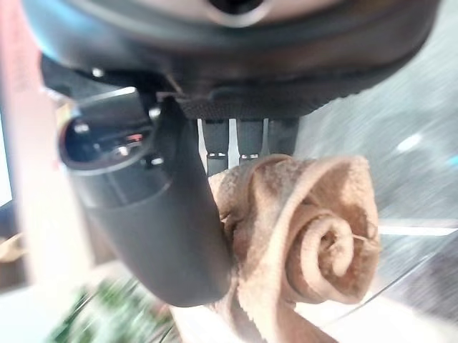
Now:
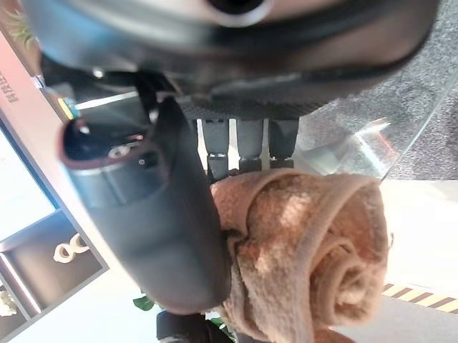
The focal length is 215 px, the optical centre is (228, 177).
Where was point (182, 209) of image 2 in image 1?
on the gripper
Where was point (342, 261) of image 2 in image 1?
moved
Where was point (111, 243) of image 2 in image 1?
on the gripper
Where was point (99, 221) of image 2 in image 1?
on the gripper
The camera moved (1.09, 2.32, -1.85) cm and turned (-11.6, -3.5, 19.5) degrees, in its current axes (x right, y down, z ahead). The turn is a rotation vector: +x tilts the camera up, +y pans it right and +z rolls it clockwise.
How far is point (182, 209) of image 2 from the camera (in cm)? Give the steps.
Same point in image 1: it moves with the camera, so can't triangulate
Depth ≈ 7.1 cm
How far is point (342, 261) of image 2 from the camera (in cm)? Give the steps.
Same point in image 1: it moved, so can't triangulate
Depth ≈ 8.9 cm
